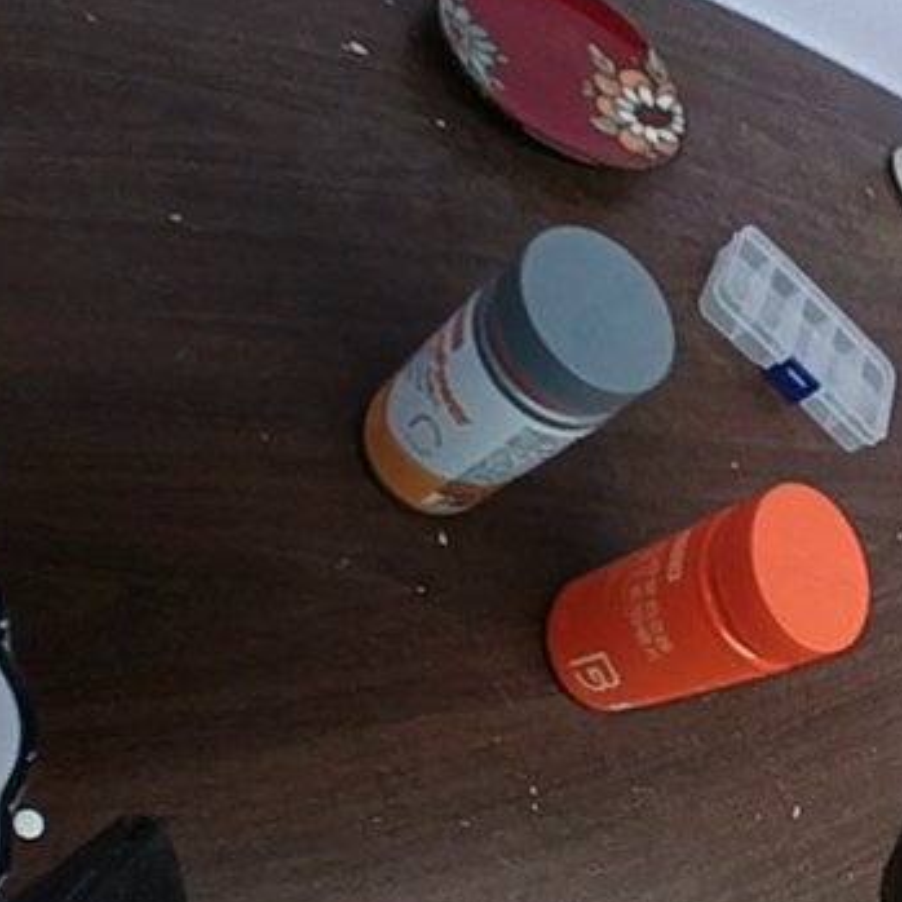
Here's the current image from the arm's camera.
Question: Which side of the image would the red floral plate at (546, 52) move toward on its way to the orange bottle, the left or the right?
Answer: right

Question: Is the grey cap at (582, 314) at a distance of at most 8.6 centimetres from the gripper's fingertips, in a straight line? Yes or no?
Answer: no

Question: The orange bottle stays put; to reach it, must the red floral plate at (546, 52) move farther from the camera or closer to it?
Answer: closer

